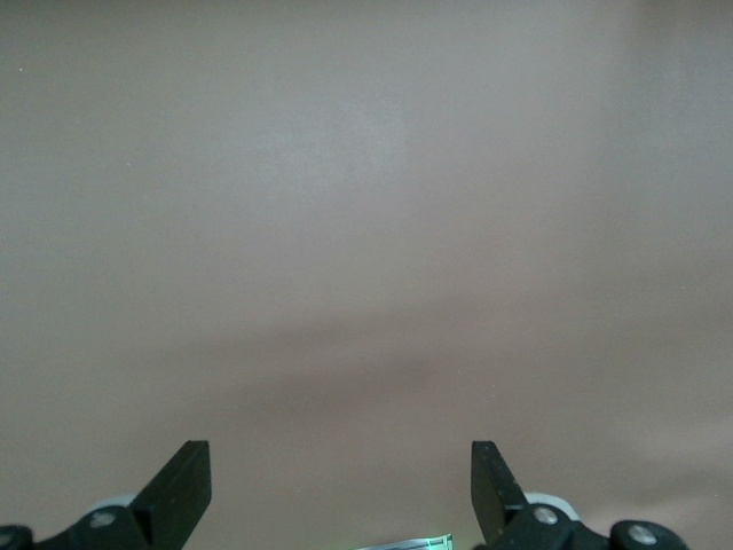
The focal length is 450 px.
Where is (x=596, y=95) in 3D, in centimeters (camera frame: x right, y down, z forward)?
(32.9, -26.8, 64.0)

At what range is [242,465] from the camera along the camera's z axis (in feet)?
2.22

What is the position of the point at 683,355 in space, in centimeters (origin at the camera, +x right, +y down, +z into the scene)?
(51.2, 12.4, 71.9)

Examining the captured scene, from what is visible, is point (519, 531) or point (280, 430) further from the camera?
point (280, 430)

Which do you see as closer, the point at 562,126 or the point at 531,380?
the point at 562,126

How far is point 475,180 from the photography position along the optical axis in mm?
643

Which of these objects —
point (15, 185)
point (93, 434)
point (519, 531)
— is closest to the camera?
point (519, 531)

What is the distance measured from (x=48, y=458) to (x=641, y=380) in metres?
0.93

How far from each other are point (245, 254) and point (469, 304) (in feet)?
1.10

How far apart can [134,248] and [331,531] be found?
1.736 feet

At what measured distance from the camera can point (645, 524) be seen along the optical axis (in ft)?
0.34

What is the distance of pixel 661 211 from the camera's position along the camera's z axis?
0.68 meters

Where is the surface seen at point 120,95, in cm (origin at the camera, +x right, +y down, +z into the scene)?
(-33.0, -24.4, 58.2)

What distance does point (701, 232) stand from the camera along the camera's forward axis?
68.9cm

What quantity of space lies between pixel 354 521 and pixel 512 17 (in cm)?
79.2

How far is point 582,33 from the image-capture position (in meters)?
0.62

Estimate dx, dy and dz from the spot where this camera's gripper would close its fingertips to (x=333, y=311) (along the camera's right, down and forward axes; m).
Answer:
(-0.043, -0.017, 0.489)

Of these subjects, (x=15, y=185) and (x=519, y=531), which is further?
(x=15, y=185)

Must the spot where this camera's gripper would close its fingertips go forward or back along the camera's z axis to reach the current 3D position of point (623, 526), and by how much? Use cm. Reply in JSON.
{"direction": "back", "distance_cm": 6.3}

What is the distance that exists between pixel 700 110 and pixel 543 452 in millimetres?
578

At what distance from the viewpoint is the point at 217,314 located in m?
0.64

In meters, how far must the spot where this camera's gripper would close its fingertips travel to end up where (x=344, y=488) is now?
0.60

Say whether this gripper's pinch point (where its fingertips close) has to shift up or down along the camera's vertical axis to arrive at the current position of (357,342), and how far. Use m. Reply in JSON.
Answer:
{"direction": "down", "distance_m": 0.030}

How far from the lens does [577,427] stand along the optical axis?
2.366ft

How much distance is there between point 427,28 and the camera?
603mm

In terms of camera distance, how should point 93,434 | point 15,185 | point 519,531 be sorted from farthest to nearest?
point 93,434 > point 15,185 > point 519,531

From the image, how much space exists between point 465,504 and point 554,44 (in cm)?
71.8
